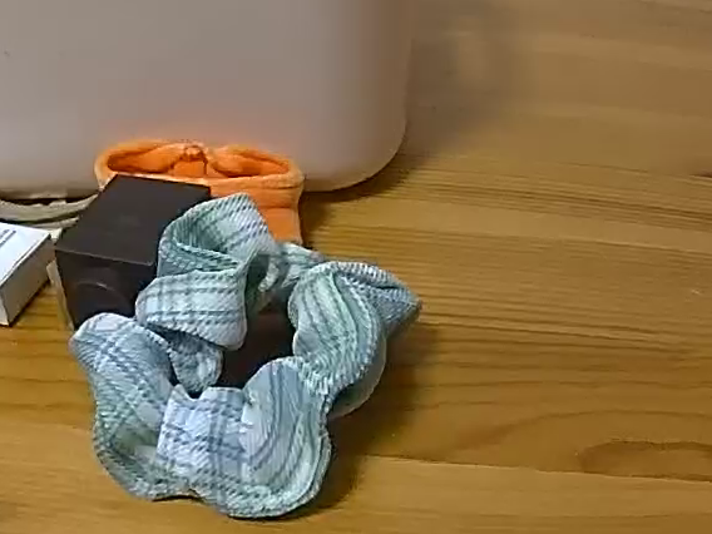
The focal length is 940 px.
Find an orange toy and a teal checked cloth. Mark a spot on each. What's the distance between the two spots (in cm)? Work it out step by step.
Orange toy: pixel (230, 167), depth: about 28.7 cm
Teal checked cloth: pixel (251, 450), depth: about 21.5 cm
Offset across the image: about 8.3 cm
Depth offset = 28.7 - 21.5 = 7.2 cm
Total distance = sqrt(offset across the image^2 + depth offset^2) = sqrt(8.3^2 + 7.2^2) = 11.0 cm
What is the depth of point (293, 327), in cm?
22.6
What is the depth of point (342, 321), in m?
0.216
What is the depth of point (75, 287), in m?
0.253
